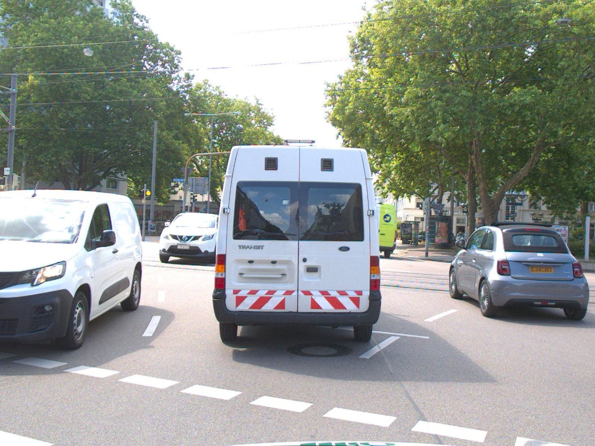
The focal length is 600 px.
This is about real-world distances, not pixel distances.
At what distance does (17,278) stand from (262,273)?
8.54 feet

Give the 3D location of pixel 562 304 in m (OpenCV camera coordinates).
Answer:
(4.19, 1.23, 9.37)

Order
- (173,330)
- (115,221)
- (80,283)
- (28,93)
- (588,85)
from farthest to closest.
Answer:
(28,93), (588,85), (115,221), (173,330), (80,283)

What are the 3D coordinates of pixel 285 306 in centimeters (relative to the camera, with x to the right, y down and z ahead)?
(-13, 88, 667)

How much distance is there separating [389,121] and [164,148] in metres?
22.2

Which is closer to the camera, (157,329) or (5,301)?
(5,301)

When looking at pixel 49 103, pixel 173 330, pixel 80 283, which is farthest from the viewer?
pixel 49 103

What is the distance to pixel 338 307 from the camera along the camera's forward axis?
6.75m

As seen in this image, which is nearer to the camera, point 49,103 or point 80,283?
point 80,283

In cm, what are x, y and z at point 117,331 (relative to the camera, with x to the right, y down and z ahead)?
(-236, 136, 796)

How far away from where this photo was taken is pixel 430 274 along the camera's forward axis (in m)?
17.9

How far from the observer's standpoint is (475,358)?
22.5 feet

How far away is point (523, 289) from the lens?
932 cm

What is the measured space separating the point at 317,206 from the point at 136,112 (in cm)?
4495

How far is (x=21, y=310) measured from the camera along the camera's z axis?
6.55m

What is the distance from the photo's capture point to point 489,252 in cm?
977

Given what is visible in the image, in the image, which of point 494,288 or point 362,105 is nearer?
point 494,288

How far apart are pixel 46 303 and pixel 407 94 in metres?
28.4

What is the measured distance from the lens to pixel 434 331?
325 inches

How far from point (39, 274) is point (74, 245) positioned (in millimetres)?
624

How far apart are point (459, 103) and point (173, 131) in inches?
1254

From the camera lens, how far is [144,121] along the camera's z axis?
167 ft

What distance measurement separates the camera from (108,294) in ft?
26.0
